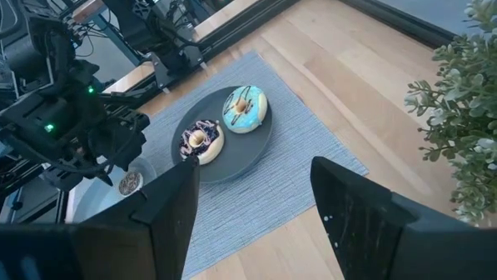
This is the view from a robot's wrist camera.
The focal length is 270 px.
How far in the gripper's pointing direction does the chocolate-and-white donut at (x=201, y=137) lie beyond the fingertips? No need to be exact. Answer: The chocolate-and-white donut at (x=201, y=137): 332 millimetres.
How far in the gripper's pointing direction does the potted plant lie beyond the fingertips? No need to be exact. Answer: The potted plant: 64 millimetres.
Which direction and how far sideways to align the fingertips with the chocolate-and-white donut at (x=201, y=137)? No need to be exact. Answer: Looks like 61 millimetres to the left.
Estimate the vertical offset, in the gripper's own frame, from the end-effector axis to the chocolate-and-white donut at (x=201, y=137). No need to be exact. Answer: Shift 123 millimetres down.
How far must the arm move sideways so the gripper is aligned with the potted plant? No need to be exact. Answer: 129 millimetres to the right or so.
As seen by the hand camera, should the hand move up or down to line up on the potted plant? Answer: The gripper should go up.
